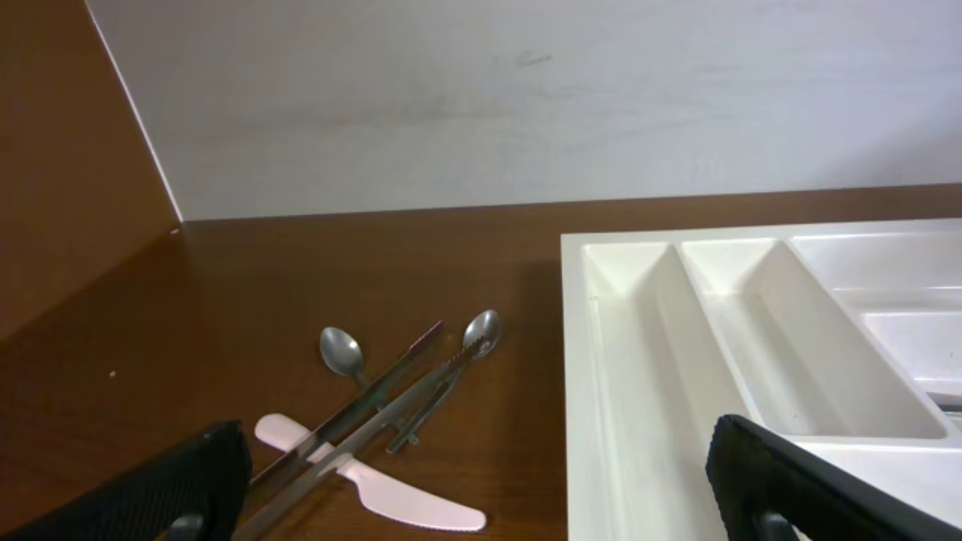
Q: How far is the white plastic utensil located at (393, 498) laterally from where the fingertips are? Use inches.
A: For the white plastic utensil located at (393, 498): 2.0in left.
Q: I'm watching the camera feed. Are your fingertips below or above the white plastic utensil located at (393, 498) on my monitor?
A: The fingertips appear above the white plastic utensil located at (393, 498) in the picture.
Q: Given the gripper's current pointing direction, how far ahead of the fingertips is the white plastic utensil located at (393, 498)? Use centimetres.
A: Something like 11.8cm.
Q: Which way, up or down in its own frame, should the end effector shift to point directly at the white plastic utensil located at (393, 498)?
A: In the gripper's frame, pointing straight at the white plastic utensil located at (393, 498) requires the gripper to move down.
